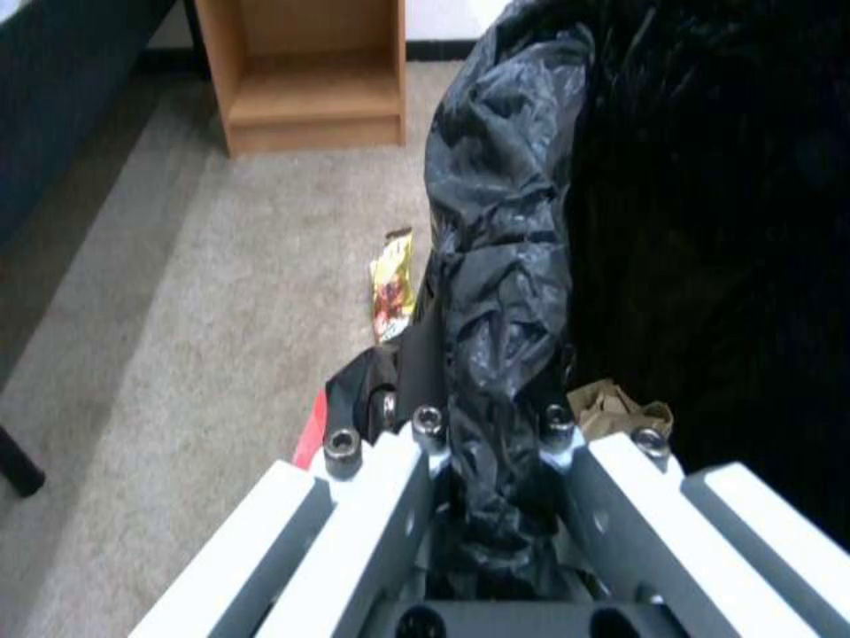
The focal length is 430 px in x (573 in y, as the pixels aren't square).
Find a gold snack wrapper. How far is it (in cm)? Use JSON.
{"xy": [394, 299], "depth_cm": 67.2}
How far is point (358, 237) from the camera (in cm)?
78.0
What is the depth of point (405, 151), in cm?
95.3
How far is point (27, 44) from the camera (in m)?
0.473
